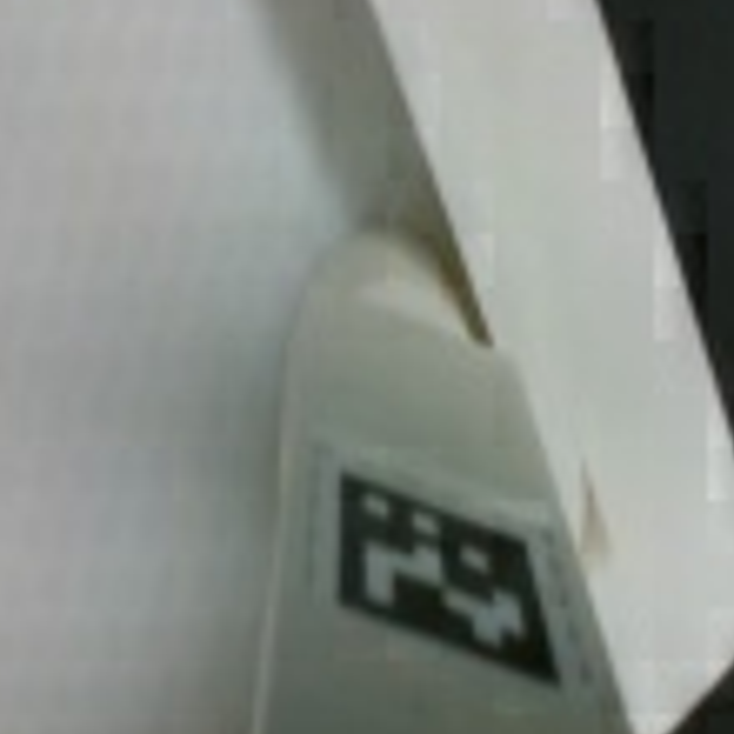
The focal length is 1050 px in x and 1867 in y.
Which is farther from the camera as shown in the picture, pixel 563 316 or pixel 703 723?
pixel 703 723

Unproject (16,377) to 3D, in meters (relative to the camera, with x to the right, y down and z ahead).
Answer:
(-0.060, 0.001, 0.184)

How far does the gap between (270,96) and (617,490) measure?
0.225 feet

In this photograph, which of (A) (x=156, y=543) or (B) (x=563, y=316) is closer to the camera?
(B) (x=563, y=316)

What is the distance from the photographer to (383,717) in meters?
0.08

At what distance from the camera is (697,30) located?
182 mm

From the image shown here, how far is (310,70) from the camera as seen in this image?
179 millimetres

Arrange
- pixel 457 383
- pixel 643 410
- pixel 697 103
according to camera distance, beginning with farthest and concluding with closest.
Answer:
pixel 697 103, pixel 643 410, pixel 457 383

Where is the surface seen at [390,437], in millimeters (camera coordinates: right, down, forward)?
(3, 5, 124)

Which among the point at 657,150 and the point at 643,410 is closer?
the point at 643,410

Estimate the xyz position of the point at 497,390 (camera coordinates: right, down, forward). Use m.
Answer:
(0.018, 0.002, 0.147)

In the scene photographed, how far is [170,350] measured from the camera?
0.18 m

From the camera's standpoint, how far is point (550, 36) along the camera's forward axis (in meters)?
0.15

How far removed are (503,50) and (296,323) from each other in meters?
0.04

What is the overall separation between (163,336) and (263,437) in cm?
2.0

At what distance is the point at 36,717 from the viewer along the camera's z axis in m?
0.19

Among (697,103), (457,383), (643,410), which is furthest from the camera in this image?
(697,103)

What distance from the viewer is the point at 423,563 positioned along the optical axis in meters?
0.10

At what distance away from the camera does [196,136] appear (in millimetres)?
180

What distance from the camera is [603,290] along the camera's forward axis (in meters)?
0.16

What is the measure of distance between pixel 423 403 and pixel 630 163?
44 mm

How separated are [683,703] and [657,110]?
5.8cm
